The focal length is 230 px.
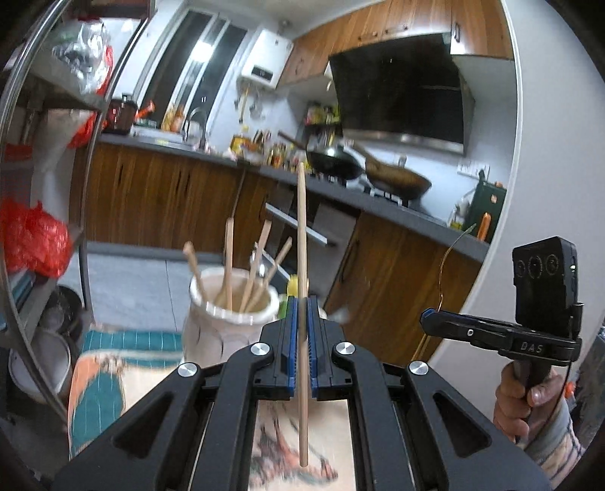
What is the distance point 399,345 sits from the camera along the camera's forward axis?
56.1 centimetres

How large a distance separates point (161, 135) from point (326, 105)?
4.505ft

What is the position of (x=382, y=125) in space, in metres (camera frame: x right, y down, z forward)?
(0.494, -0.732, 1.194)

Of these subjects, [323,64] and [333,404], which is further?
[323,64]

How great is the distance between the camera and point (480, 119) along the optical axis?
77.1 centimetres

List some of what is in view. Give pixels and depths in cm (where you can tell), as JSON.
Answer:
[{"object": "red plastic bag", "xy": [32, 242]}, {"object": "wooden kitchen cabinets", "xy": [163, 196], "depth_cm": 128.6}, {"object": "black wok", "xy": [333, 161], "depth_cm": 114.7}, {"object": "quilted cloth", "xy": [102, 393]}, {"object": "taller ceramic pot", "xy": [223, 325], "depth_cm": 17.4}, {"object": "brown pan", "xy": [401, 179], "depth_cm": 83.2}]

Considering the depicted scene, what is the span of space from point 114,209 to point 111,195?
0.10 meters

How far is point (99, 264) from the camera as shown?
106.6cm

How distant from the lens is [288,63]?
1.61 m

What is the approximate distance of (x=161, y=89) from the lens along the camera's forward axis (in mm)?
1422

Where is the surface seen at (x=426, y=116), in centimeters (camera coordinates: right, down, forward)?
(64.5, -67.0, 92.1)

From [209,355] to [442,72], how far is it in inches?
50.29

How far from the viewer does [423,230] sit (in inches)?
20.45

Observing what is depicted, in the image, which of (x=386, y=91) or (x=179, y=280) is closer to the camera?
(x=386, y=91)

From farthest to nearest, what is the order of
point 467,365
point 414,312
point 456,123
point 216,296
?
point 456,123 → point 414,312 → point 467,365 → point 216,296

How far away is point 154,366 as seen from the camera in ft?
0.74

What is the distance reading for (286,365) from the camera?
0.07m

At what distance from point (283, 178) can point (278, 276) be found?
1.508ft
